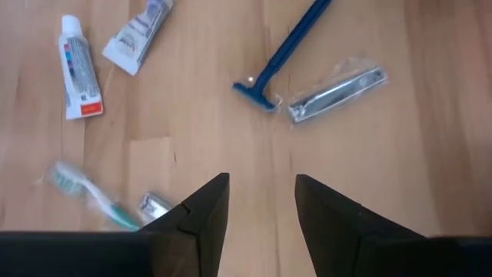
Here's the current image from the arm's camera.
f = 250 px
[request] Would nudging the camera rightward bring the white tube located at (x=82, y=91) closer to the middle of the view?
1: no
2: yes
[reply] 1: no
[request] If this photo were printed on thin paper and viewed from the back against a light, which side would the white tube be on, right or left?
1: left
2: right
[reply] 2: right
